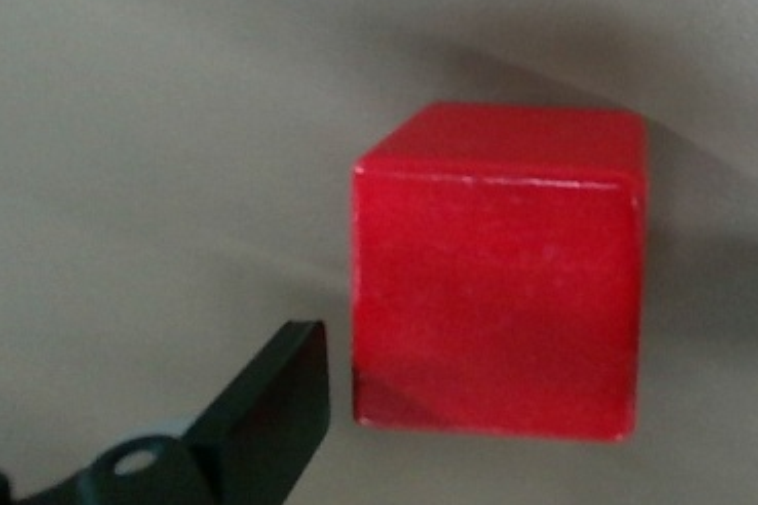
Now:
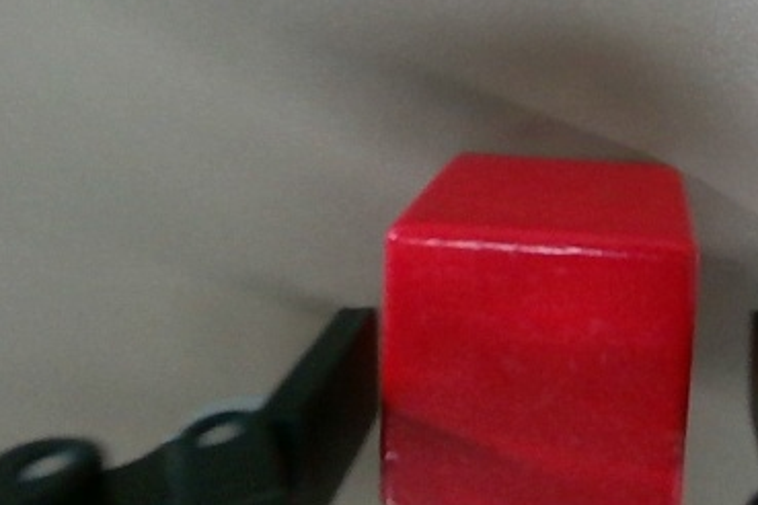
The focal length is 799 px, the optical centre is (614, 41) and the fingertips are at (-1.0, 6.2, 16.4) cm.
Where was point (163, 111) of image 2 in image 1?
[149, 67]
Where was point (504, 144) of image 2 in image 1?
[478, 94]
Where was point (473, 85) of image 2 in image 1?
[449, 39]
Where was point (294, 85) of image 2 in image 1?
[276, 40]
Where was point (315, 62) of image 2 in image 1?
[295, 18]
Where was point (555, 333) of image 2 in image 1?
[512, 260]
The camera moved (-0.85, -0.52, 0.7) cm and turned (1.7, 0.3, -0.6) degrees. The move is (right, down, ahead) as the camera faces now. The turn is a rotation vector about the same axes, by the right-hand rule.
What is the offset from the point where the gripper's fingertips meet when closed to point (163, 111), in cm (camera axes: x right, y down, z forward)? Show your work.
Match in image 1: (149, 67)
Lens distortion: small
Corrected for the turn = (149, 67) rotated by (-1.7, -0.3, 0.6) degrees = (142, 86)
Parallax in y = 86 - 111 = -25 px
Pixels from centre = 86 - 41 = 45 px
Depth = (focal length * move down - pixels from centre * move ahead) / parallax = (799 * (-0.52) - 45 * 0.7) / (-25) = (-415.48 - 31.5) / (-25) = -446.98 / (-25) = 17.9 cm
Right of the camera: about -10.3 cm
Down from the camera: about 1.6 cm
From the fingertips = (right, down, depth) - fingertips = (-10.3, 1.6, 17.9) - (-1.0, 6.2, 16.4) = (-9.3, -4.6, 1.5) cm
Between the fingers? no
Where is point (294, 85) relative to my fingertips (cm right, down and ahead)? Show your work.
Match in image 1: (276, 40)
Lens distortion: small
Corrected for the turn = (276, 40) rotated by (-1.7, -0.3, 0.6) degrees = (271, 60)
Parallax in y = 60 - 85 = -25 px
Pixels from centre = 60 - 41 = 19 px
Depth = (focal length * move down - pixels from centre * move ahead) / parallax = (799 * (-0.52) - 19 * 0.7) / (-25) = (-415.48 - 13.3) / (-25) = -428.78 / (-25) = 17.2 cm
Right of the camera = (x - centre x) * depth / focal length = (294 - 614) * 17.2 / 799 = -6.9 cm
Down from the camera = (y - centre y) * depth / focal length = (85 - 41) * 17.2 / 799 = 0.9 cm
From the fingertips = (right, down, depth) - fingertips = (-6.9, 0.9, 17.2) - (-1.0, 6.2, 16.4) = (-5.9, -5.3, 0.8) cm
Between the fingers? no
